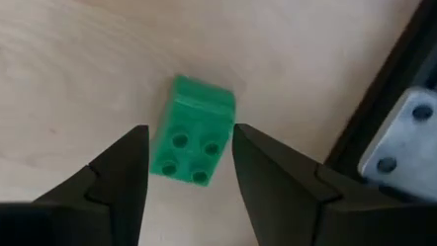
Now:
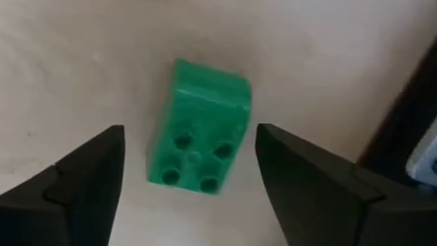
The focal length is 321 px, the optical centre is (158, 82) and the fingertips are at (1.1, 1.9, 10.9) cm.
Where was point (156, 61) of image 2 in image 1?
[159, 75]
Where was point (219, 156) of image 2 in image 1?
[209, 154]
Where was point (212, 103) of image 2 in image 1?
[203, 111]
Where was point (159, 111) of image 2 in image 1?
[160, 115]
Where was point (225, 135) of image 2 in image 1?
[214, 137]
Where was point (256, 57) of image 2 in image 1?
[240, 73]
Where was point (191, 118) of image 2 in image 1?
[187, 122]
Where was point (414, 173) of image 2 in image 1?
[363, 171]
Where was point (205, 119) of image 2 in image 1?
[198, 123]
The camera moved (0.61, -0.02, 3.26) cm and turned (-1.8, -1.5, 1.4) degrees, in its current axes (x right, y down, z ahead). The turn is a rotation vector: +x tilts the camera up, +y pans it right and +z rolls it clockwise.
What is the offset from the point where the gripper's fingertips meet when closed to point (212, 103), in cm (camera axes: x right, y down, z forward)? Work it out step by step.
Same point in image 1: (203, 111)
Lens distortion: small
Corrected for the turn = (203, 111) rotated by (1.8, 1.5, -1.4) degrees = (212, 100)
Parallax in y = 100 − 103 = -3 px, too small to triangulate
Depth ≈ 11.4 cm
Right of the camera = (x − centre x) × depth ÷ focal length = (212 − 158) × 11.4 ÷ 321 = 1.9 cm
Down from the camera = (y − centre y) × depth ÷ focal length = (103 − 82) × 11.4 ÷ 321 = 0.7 cm
From the fingertips = (right, down, depth) − fingertips = (1.9, 0.7, 11.4) − (1.1, 1.9, 10.9) = (0.8, -1.2, 0.5) cm
Between the fingers? maybe
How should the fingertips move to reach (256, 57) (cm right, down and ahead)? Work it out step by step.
Same point in image 1: (240, 73)
Lens distortion: small
Corrected for the turn = (240, 73) rotated by (1.8, 1.5, -1.4) degrees = (249, 61)
Parallax in x = 249 − 256 = -7 px, too small to triangulate
Depth ≈ 13.5 cm
Right of the camera = (x − centre x) × depth ÷ focal length = (256 − 158) × 13.5 ÷ 321 = 4.1 cm
Down from the camera = (y − centre y) × depth ÷ focal length = (57 − 82) × 13.5 ÷ 321 = -1.1 cm
From the fingertips = (right, down, depth) − fingertips = (4.1, -1.1, 13.5) − (1.1, 1.9, 10.9) = (3.0, -3.0, 2.6) cm
Between the fingers? no
